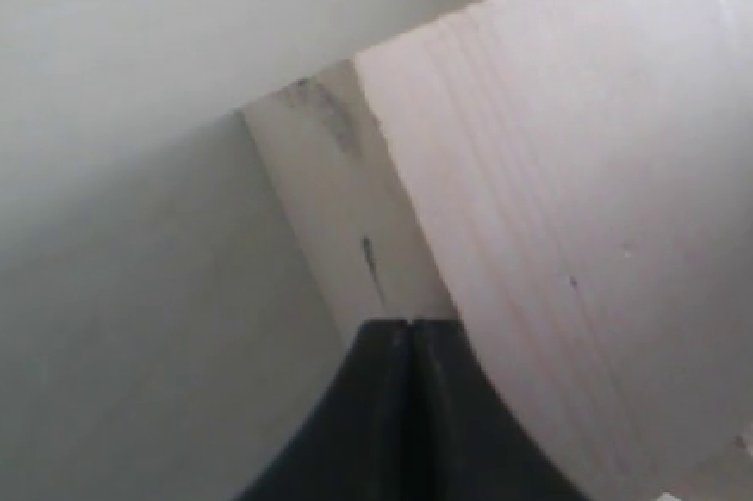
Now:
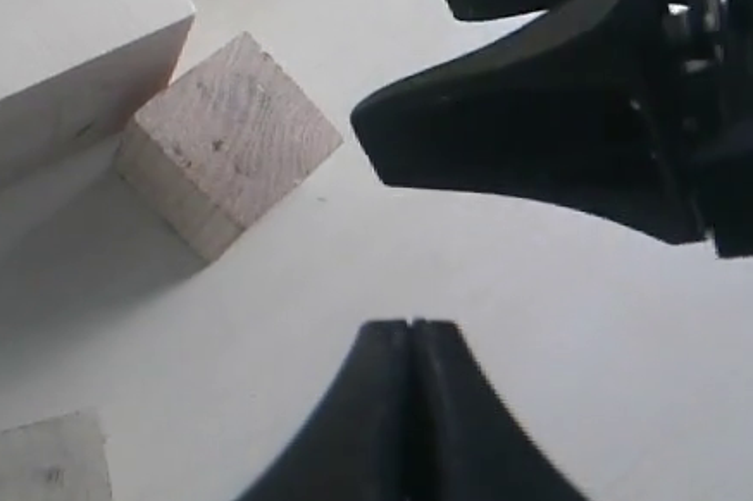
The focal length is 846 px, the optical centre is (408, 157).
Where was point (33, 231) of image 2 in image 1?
hidden
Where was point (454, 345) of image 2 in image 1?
on the gripper
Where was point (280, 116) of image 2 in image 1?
out of view
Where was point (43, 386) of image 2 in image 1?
out of view
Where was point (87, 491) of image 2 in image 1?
out of view
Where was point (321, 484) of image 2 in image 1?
on the gripper
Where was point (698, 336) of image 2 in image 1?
out of view
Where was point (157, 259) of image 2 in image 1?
hidden
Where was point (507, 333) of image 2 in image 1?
out of view
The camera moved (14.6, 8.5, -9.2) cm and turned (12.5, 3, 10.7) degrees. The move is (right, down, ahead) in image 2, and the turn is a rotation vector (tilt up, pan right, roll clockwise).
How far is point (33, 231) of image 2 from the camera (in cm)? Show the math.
Match in image 1: hidden, so can't triangulate
Estimated depth ≈ 28.1 cm
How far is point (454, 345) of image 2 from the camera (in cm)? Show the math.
Match in image 1: it moves with the camera, so can't triangulate
Estimated depth ≈ 10.7 cm
